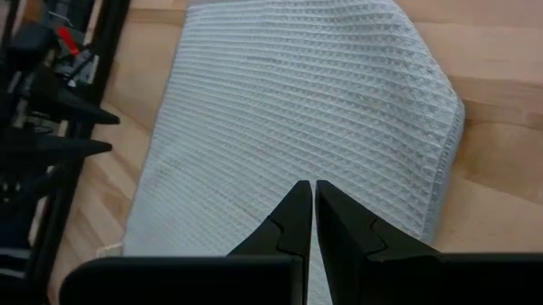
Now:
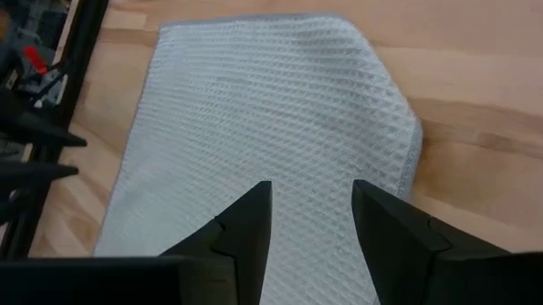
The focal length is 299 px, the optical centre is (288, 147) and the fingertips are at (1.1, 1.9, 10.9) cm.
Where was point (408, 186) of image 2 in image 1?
[447, 168]
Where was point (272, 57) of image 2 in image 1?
[304, 35]
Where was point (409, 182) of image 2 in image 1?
[448, 163]
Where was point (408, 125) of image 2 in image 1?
[449, 105]
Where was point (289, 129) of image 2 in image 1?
[320, 108]
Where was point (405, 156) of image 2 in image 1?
[444, 137]
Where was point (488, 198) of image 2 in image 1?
[533, 182]
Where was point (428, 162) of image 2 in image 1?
[469, 143]
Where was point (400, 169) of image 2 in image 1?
[439, 150]
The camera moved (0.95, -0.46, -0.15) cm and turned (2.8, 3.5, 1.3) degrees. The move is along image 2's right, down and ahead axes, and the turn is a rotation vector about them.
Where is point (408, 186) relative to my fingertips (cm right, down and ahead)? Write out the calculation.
Match in image 1: (447, 168)
Lens distortion: small
With the camera's turn undone = (447, 168) rotated by (-2.8, -3.5, -1.3) degrees = (425, 179)
Shift in x = 425 - 408 = 17 px
Pixels from centre = 425 - 288 = 137 px
Depth = (focal length * move right - pixels from centre * move ahead) / shift = (299 * 0.95 - 137 * (-0.15)) / 17 = (284.05 - (-20.55)) / 17 = 304.6 / 17 = 17.9 cm
Right of the camera = (x - centre x) * depth / focal length = (408 - 288) * 17.9 / 299 = 7.2 cm
Down from the camera = (y - centre y) * depth / focal length = (186 - 147) * 17.9 / 299 = 2.3 cm
Offset = (right, down, depth) - fingertips = (7.2, 2.3, 17.9) - (1.1, 1.9, 10.9) = (6.1, 0.4, 7.0) cm
If I closed now, would that point be between the fingertips? no
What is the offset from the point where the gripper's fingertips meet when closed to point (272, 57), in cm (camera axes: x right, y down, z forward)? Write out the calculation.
Match in image 1: (304, 35)
Lens distortion: small
With the camera's turn undone = (304, 35) rotated by (-2.8, -3.5, -1.3) degrees = (283, 51)
Shift in x = 283 - 272 = 11 px
Pixels from centre = 283 - 288 = -5 px
Depth = (focal length * move right - pixels from centre * move ahead) / shift = (299 * 0.95 - (-5) * (-0.15)) / 11 = (284.05 - 0.75) / 11 = 283.3 / 11 = 25.8 cm
Right of the camera = (x - centre x) * depth / focal length = (272 - 288) * 25.8 / 299 = -1.4 cm
Down from the camera = (y - centre y) * depth / focal length = (57 - 147) * 25.8 / 299 = -7.8 cm
Offset = (right, down, depth) - fingertips = (-1.4, -7.8, 25.8) - (1.1, 1.9, 10.9) = (-2.5, -9.7, 14.9) cm
If I closed now, would that point be between the fingertips? no
